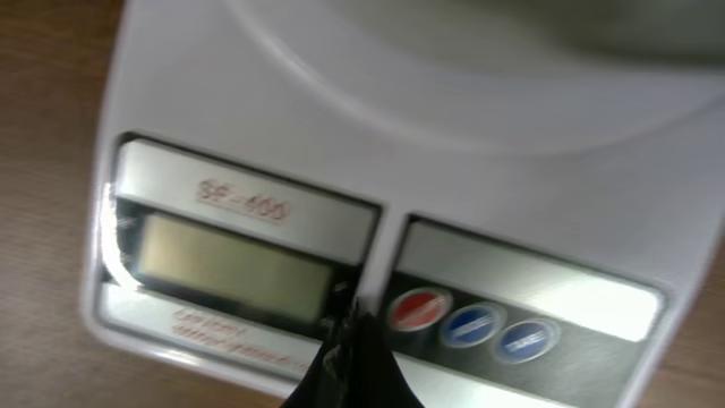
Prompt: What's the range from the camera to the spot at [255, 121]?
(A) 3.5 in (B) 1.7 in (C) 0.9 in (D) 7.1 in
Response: (A) 3.5 in

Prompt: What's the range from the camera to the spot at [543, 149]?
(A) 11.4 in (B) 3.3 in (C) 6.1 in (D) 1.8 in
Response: (B) 3.3 in

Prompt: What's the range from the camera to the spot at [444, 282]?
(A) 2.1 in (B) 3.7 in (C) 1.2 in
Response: (B) 3.7 in

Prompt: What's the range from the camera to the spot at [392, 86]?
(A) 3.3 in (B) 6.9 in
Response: (A) 3.3 in

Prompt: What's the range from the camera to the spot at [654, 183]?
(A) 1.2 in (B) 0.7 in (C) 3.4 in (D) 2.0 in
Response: (C) 3.4 in

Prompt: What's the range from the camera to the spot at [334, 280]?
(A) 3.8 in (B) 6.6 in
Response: (A) 3.8 in

